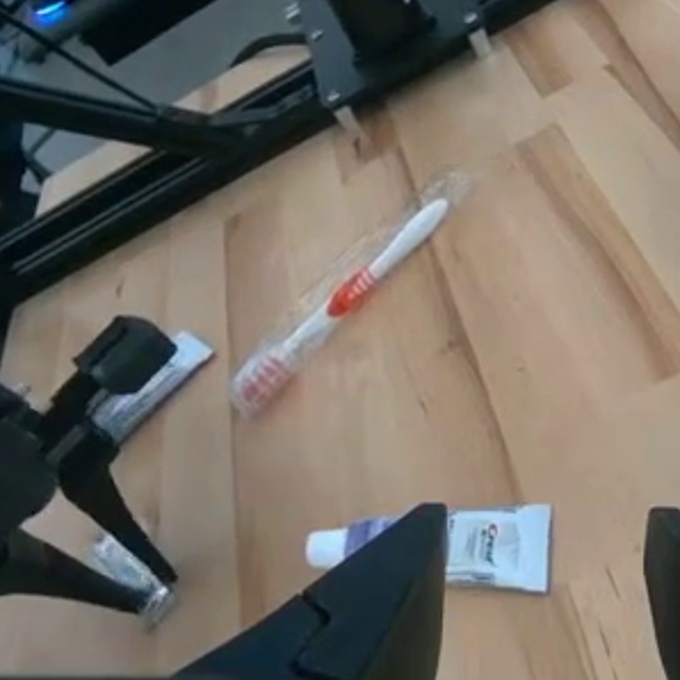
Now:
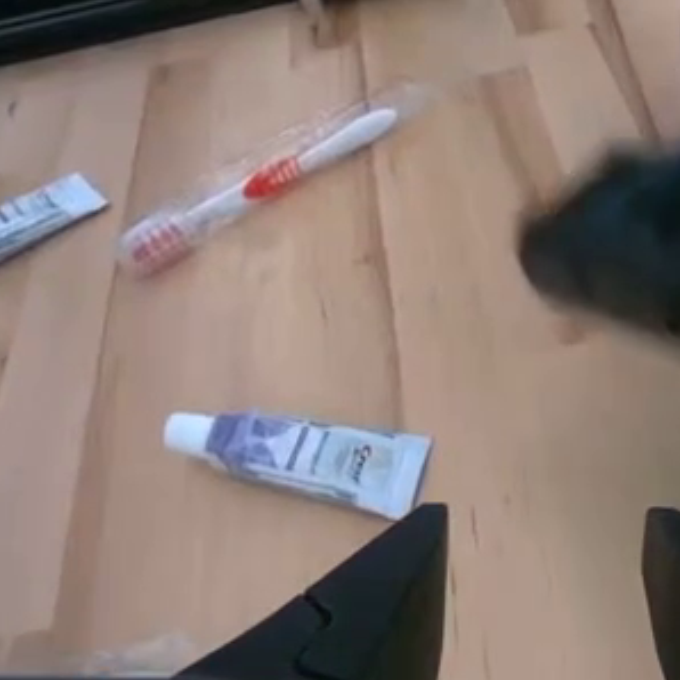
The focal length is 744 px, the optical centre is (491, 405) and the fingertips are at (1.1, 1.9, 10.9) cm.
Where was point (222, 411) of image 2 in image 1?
[352, 521]
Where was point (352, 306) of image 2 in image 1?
[447, 393]
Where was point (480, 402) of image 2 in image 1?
[590, 458]
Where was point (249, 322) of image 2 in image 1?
[359, 432]
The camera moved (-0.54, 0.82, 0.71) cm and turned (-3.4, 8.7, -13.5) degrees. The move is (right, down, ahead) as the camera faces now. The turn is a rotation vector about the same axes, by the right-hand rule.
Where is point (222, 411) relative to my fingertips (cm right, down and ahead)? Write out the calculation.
In image 1: (352, 521)
Lens distortion: small
Corrected for the turn = (352, 521) rotated by (3.4, -8.7, 13.5) degrees = (214, 430)
Shift in y = 430 - 411 = 19 px
Pixels from centre = 430 - 405 = 25 px
Depth = (focal length * move down - pixels from centre * move ahead) / shift = (744 * 0.82 - 25 * 0.71) / 19 = (610.08 - 17.75) / 19 = 592.33 / 19 = 31.2 cm
Right of the camera = (x - centre x) * depth / focal length = (222 - 491) * 31.2 / 744 = -11.3 cm
Down from the camera = (y - centre y) * depth / focal length = (411 - 405) * 31.2 / 744 = 0.3 cm
Offset = (right, down, depth) - fingertips = (-11.3, 0.3, 31.2) - (1.1, 1.9, 10.9) = (-12.4, -1.6, 20.3) cm
Between the fingers? no
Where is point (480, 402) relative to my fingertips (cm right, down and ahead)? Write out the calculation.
In image 1: (590, 458)
Lens distortion: small
Corrected for the turn = (590, 458) rotated by (3.4, -8.7, 13.5) degrees = (468, 422)
Shift in y = 422 - 402 = 20 px
Pixels from centre = 422 - 405 = 17 px
Depth = (focal length * move down - pixels from centre * move ahead) / shift = (744 * 0.82 - 17 * 0.71) / 20 = (610.08 - 12.07) / 20 = 598.01 / 20 = 29.9 cm
Right of the camera = (x - centre x) * depth / focal length = (480 - 491) * 29.9 / 744 = -0.4 cm
Down from the camera = (y - centre y) * depth / focal length = (402 - 405) * 29.9 / 744 = -0.1 cm
Offset = (right, down, depth) - fingertips = (-0.4, -0.1, 29.9) - (1.1, 1.9, 10.9) = (-1.5, -2.0, 19.0) cm
Between the fingers? no
